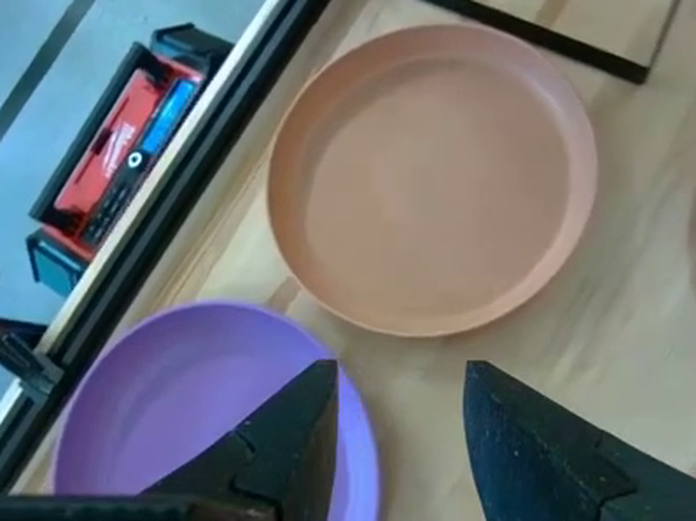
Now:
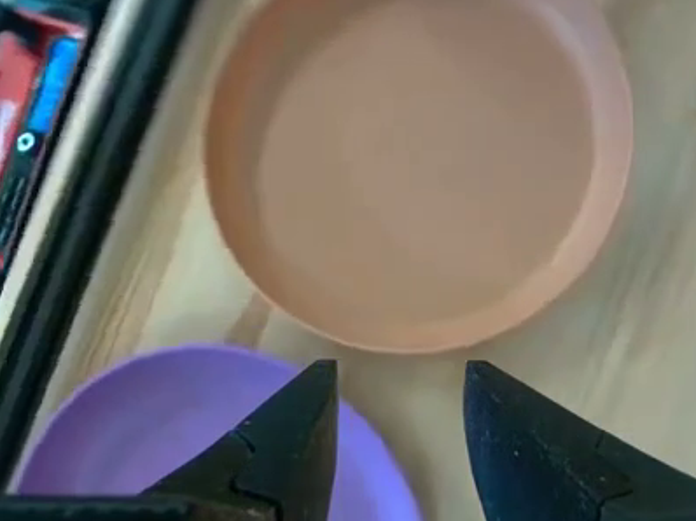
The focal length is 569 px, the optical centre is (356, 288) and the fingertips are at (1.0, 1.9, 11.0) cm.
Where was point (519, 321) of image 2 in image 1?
[488, 320]
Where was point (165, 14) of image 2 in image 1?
[260, 67]
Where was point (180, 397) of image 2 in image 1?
[218, 342]
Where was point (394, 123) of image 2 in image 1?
[420, 165]
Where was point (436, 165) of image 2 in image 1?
[446, 199]
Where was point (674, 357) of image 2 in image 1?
[613, 372]
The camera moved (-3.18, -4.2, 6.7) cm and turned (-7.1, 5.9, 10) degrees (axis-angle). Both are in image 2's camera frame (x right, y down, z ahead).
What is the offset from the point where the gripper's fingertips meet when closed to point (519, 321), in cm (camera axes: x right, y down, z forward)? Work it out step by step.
Same point in image 1: (488, 320)
Lens distortion: small
With the camera's turn undone = (488, 320) rotated by (7.1, -5.9, -10) degrees = (425, 232)
Shift in x = 425 - 519 = -94 px
Pixels from centre = 425 - 356 = 69 px
Depth = (focal length × move right - pixels from centre × move ahead) / shift = (569 × (-3.18) - 69 × 6.7) / (-94) = (-1809.42 - 462.3) / (-94) = -2271.72 / (-94) = 24.2 cm
Right of the camera = (x - centre x) × depth / focal length = (519 - 356) × 24.2 / 569 = 6.9 cm
Down from the camera = (y - centre y) × depth / focal length = (321 - 288) × 24.2 / 569 = 1.4 cm
Offset = (right, down, depth) - fingertips = (6.9, 1.4, 24.2) - (1.0, 1.9, 11.0) = (5.9, -0.5, 13.2) cm
Between the fingers? no
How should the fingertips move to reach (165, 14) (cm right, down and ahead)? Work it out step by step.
Same point in image 1: (260, 67)
Lens distortion: small, but the shift is too small to rely on once the turn is undone
Estimated depth ≈ 27.5 cm
Right of the camera ≈ -9.4 cm
Down from the camera ≈ -13.4 cm
Offset = (right, down, depth) - fingertips = (-9.4, -13.4, 27.5) - (1.0, 1.9, 11.0) = (-10.4, -15.3, 16.5) cm
Between the fingers? no
